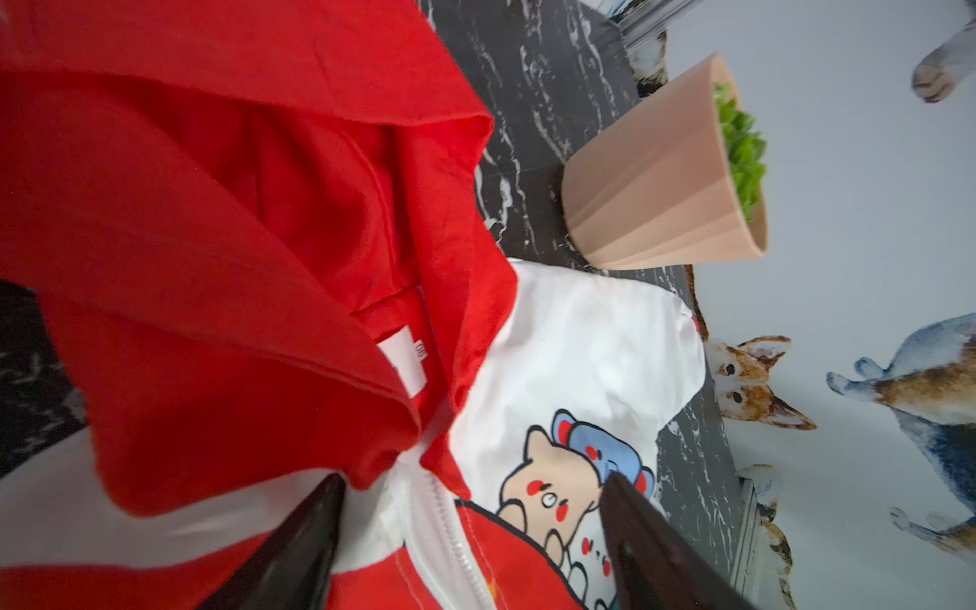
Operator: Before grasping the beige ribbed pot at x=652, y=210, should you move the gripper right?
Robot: yes
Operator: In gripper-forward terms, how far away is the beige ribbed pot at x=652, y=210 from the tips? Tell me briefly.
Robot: Roughly 171 millimetres.
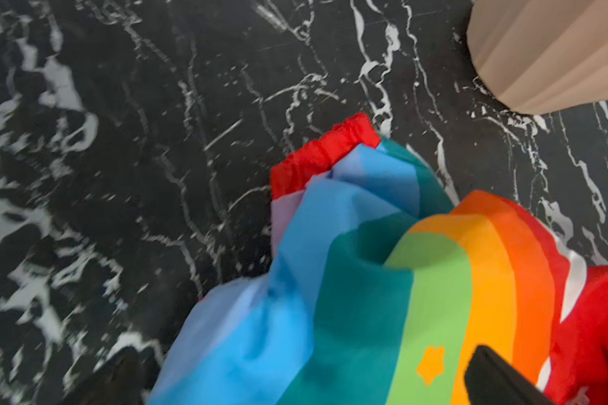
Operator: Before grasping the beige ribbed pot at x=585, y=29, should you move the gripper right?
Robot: yes
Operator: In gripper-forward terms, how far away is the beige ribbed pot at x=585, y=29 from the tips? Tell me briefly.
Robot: Roughly 132 millimetres.
